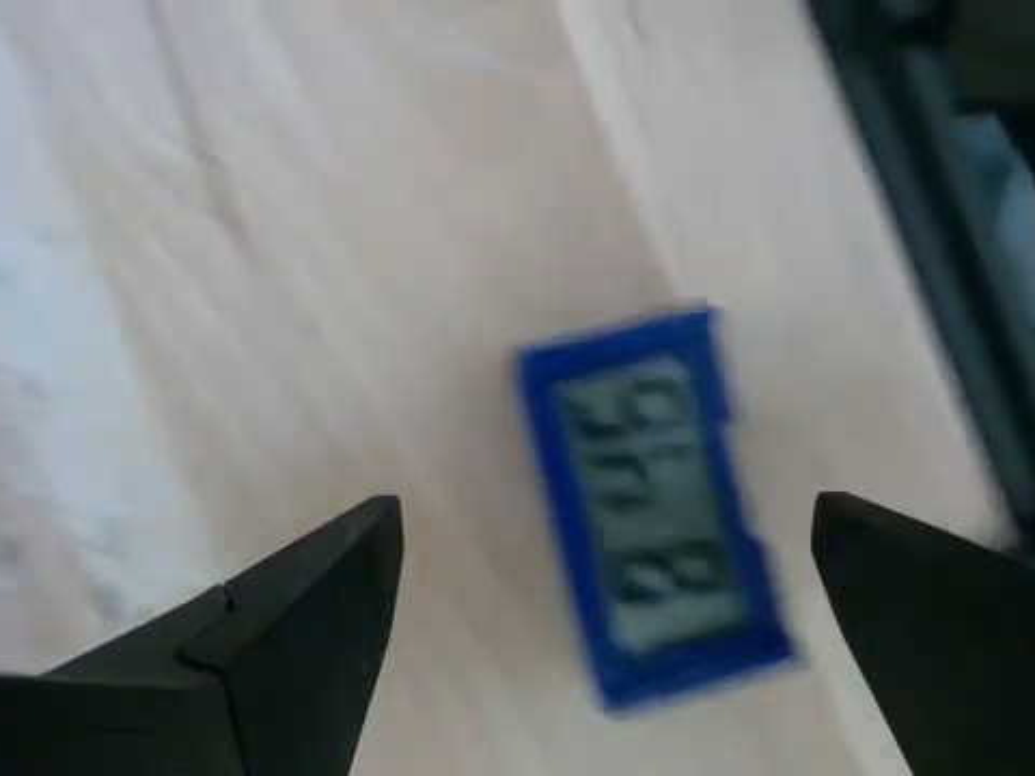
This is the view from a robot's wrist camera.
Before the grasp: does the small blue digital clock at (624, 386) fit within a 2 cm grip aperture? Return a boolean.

False

